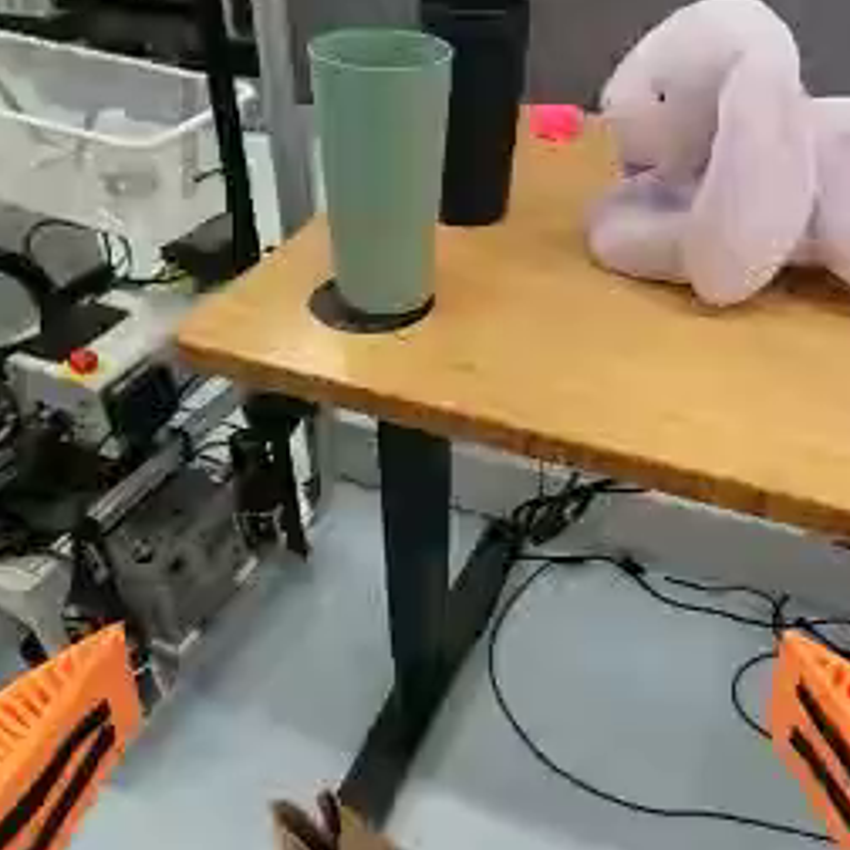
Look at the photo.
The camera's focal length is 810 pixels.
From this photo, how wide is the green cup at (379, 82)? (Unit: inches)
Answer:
3.0 inches.
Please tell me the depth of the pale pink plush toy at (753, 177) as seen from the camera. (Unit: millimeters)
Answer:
513 millimeters.
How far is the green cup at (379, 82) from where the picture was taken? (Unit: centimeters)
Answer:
45.4 centimeters.
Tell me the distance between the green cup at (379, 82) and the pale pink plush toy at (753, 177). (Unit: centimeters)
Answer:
24.2 centimeters.
